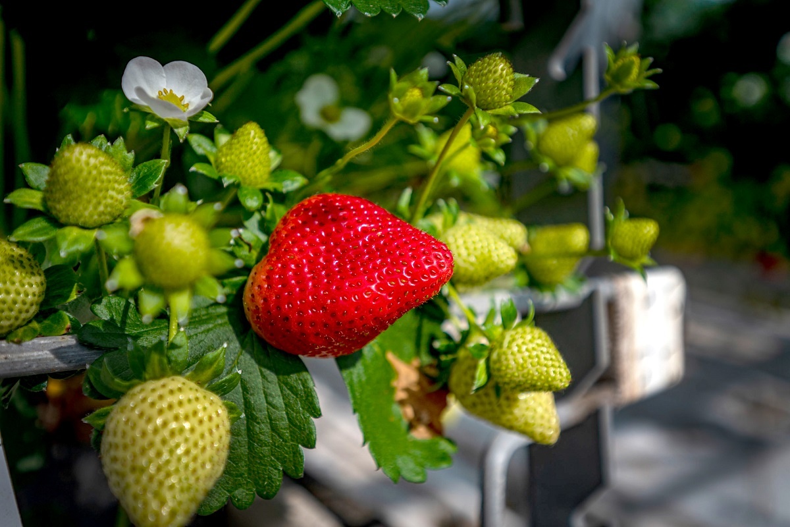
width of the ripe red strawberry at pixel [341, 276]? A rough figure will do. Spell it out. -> Three centimetres
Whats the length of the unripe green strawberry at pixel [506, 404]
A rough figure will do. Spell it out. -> Three centimetres
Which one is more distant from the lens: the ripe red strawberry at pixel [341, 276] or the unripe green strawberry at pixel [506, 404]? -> The unripe green strawberry
